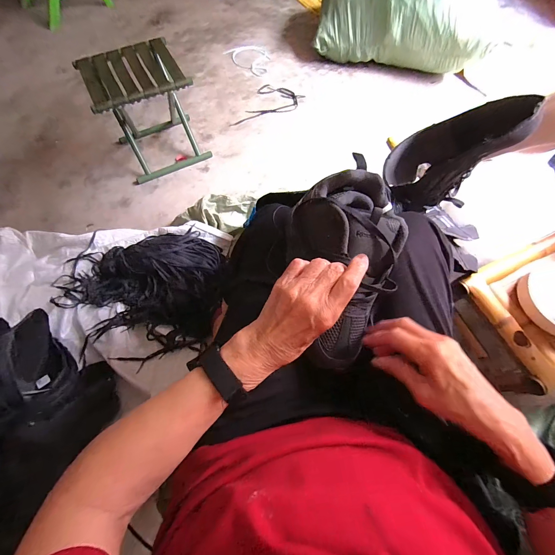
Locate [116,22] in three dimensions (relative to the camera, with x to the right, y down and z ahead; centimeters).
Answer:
(-90.1, -142.6, 154.5)

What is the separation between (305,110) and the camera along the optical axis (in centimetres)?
126.3

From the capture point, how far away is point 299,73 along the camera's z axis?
1369 mm

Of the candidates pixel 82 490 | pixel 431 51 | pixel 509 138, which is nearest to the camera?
pixel 82 490

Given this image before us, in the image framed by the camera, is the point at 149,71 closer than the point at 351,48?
Yes

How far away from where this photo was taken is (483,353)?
0.660m

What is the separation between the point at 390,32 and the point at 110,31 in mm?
1469

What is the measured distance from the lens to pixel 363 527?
0.716 ft

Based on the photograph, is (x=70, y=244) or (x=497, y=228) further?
(x=497, y=228)

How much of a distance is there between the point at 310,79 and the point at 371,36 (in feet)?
0.997

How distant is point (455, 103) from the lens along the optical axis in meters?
1.292

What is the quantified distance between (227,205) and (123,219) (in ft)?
1.368

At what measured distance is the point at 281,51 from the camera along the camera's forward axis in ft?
4.786

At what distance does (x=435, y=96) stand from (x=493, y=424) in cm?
159.6

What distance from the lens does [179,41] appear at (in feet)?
4.974

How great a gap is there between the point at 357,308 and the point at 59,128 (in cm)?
161.9

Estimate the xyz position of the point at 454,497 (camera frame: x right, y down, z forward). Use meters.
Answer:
(0.170, 0.212, 0.267)

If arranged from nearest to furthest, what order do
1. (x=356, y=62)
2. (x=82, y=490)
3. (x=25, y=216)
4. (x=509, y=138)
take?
(x=82, y=490) < (x=509, y=138) < (x=25, y=216) < (x=356, y=62)

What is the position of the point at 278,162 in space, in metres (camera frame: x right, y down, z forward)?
(0.003, -0.472, 1.134)

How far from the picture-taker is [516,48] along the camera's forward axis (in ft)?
4.682

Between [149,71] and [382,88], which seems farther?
[382,88]

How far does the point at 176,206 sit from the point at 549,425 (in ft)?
3.926

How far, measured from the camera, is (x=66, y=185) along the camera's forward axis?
3.420ft
